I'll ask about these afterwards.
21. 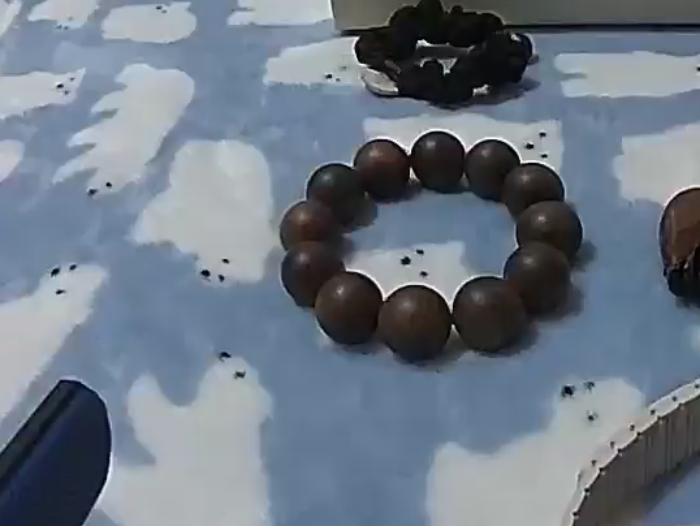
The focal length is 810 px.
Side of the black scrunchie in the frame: right.
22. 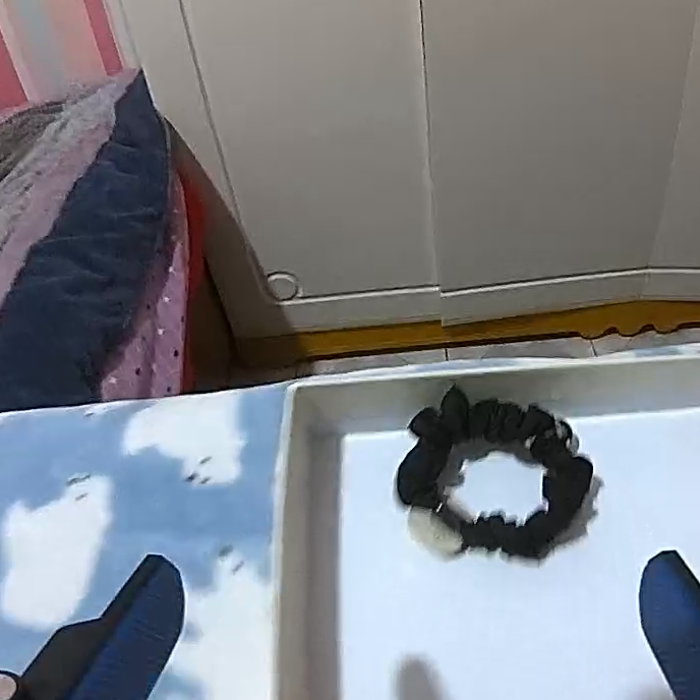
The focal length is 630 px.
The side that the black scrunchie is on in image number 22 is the right.
